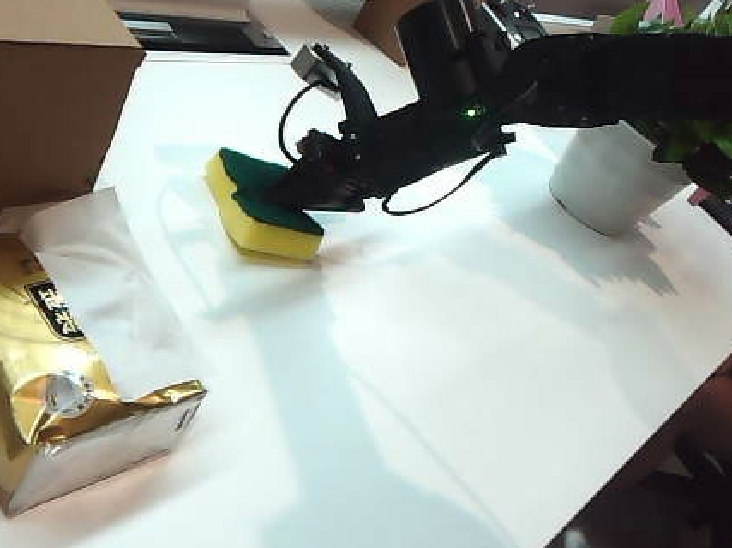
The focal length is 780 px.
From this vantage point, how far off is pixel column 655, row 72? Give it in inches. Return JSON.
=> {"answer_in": 18.7}
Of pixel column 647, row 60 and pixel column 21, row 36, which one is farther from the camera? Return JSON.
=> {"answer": "pixel column 647, row 60"}
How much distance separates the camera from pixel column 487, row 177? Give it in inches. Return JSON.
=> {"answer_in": 37.3}
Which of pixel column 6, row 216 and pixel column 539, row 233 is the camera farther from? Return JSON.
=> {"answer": "pixel column 539, row 233"}
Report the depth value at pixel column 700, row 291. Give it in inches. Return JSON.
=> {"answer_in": 40.7}
